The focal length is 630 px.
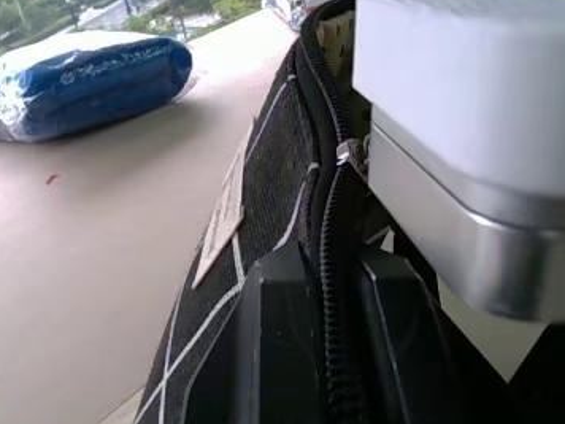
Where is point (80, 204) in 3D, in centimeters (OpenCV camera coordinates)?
(-12.6, -0.4, 39.4)

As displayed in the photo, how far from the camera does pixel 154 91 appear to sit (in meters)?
0.536

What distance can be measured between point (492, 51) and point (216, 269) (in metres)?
0.087

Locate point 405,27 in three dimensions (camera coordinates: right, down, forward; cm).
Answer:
(1.5, -2.3, 8.1)

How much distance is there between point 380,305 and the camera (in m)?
0.072

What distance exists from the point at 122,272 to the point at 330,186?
233 mm

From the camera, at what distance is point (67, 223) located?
37.4 cm

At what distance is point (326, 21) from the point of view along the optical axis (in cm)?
14.0

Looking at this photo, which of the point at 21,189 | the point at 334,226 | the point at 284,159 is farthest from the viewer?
the point at 21,189

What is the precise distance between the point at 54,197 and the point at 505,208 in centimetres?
38.5

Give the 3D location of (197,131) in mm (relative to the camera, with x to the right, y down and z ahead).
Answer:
(-63, -58, 468)

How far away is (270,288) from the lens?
2.92 inches

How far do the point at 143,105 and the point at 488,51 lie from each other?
0.490 metres

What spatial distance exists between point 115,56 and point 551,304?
49.0 centimetres

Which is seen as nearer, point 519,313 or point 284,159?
point 519,313

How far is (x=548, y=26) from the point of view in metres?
0.069

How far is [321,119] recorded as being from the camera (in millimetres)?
116

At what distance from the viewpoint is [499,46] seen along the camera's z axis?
0.233 ft

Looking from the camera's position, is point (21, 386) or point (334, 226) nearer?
point (334, 226)

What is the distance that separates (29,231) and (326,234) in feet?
1.081

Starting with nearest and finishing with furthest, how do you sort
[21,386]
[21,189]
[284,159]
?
[284,159], [21,386], [21,189]

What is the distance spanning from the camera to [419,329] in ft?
0.227

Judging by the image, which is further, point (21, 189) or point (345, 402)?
point (21, 189)
